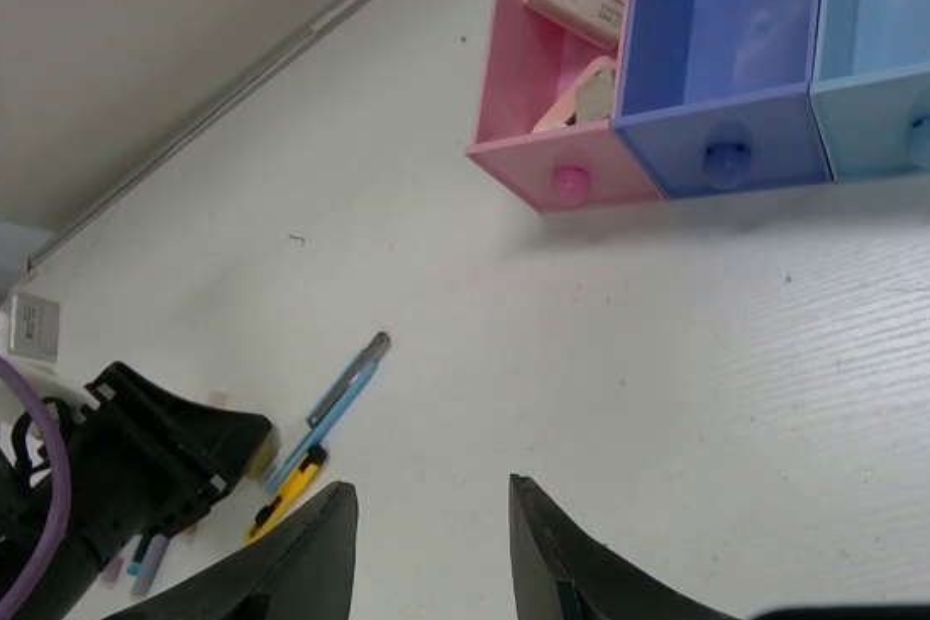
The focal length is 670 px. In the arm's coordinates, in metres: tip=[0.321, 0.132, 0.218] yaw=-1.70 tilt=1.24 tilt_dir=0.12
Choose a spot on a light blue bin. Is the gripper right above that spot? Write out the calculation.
Light blue bin: pixel (902, 92)
Going straight down, the gripper lands at: (700, 543)
Error right in the image ~ 0.106 m
Error up in the image ~ 0.141 m
Image right, in the arm's axes = (cos(yaw), sin(yaw)) = (cos(-1.70), sin(-1.70)) = (-0.129, -0.992)
Image up, in the arm's axes = (-sin(yaw), cos(yaw)) = (0.992, -0.129)
Move = error right * image right + error up * image up = 0.106 * (-0.129, -0.992) + 0.141 * (0.992, -0.129) = (0.126, -0.123) m
New position = tip + move = (0.321, 0.132) + (0.126, -0.123) = (0.447, 0.009) m
Distance to move = sqrt(0.126**2 + (-0.123)**2) = 0.176 m
Lined up (within 0.02 m)? 0.176 >= 0.02, so no
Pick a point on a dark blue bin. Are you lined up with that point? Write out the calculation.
Dark blue bin: pixel (714, 117)
Going straight down, the gripper lands at: (700, 543)
Error right in the image ~ 0.046 m
Error up in the image ~ 0.156 m
Image right, in the arm's axes = (cos(yaw), sin(yaw)) = (cos(-1.70), sin(-1.70)) = (-0.129, -0.992)
Image up, in the arm's axes = (-sin(yaw), cos(yaw)) = (0.992, -0.129)
Move = error right * image right + error up * image up = 0.046 * (-0.129, -0.992) + 0.156 * (0.992, -0.129) = (0.149, -0.066) m
New position = tip + move = (0.321, 0.132) + (0.149, -0.066) = (0.470, 0.066) m
Distance to move = sqrt(0.149**2 + (-0.066)**2) = 0.163 m
Lined up (within 0.02 m)? 0.163 >= 0.02, so no
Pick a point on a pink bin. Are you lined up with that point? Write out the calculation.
Pink bin: pixel (566, 168)
Going straight down, the gripper lands at: (700, 543)
Error right in the image ~ -0.026 m
Error up in the image ~ 0.174 m
Image right, in the arm's axes = (cos(yaw), sin(yaw)) = (cos(-1.70), sin(-1.70)) = (-0.129, -0.992)
Image up, in the arm's axes = (-sin(yaw), cos(yaw)) = (0.992, -0.129)
Move = error right * image right + error up * image up = -0.026 * (-0.129, -0.992) + 0.174 * (0.992, -0.129) = (0.176, 0.003) m
New position = tip + move = (0.321, 0.132) + (0.176, 0.003) = (0.497, 0.135) m
Distance to move = sqrt(0.176**2 + 0.003**2) = 0.176 m
Lined up (within 0.02 m)? 0.176 >= 0.02, so no
